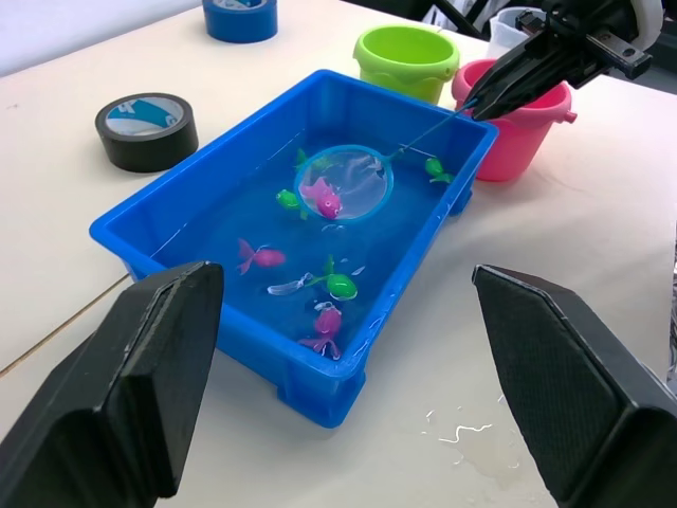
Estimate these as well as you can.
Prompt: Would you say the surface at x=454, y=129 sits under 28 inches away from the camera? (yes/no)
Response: Yes

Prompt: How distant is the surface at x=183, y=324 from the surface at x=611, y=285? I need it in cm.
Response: 41.2 centimetres

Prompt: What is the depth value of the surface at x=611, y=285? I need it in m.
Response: Its depth is about 0.373 metres.

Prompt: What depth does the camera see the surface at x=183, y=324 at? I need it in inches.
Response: I'd estimate 2.7 inches.

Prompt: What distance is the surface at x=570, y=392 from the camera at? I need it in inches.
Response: Close to 2.5 inches.

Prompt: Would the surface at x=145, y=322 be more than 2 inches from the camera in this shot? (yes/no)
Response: Yes

